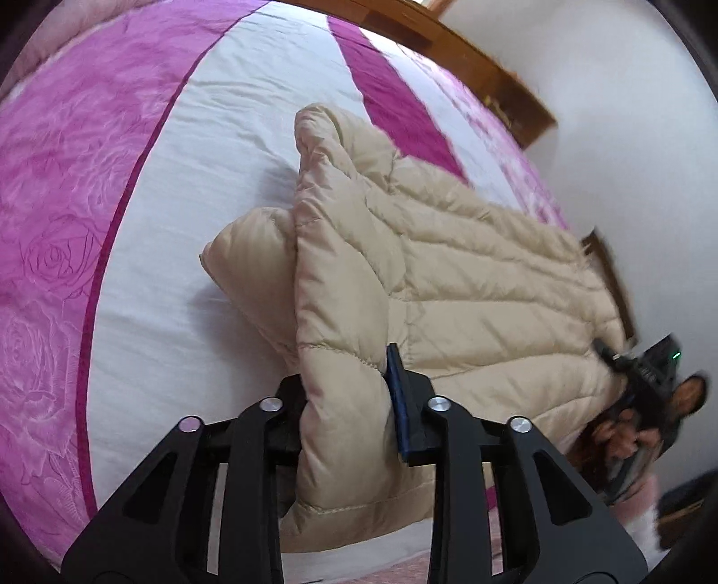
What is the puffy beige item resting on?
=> It is resting on a pink and white bedspread.
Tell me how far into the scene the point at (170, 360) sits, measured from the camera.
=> 126 mm
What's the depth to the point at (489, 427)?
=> 71 mm
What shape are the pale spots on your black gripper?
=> Round, like small discs
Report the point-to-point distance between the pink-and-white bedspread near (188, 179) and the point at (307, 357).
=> 193 mm
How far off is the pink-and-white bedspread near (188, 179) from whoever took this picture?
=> 181 mm
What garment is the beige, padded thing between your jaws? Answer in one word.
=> Jacket
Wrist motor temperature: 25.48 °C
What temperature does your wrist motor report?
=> My wrist motor reports 25.48 °C.
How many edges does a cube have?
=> A cube has 12 edges.
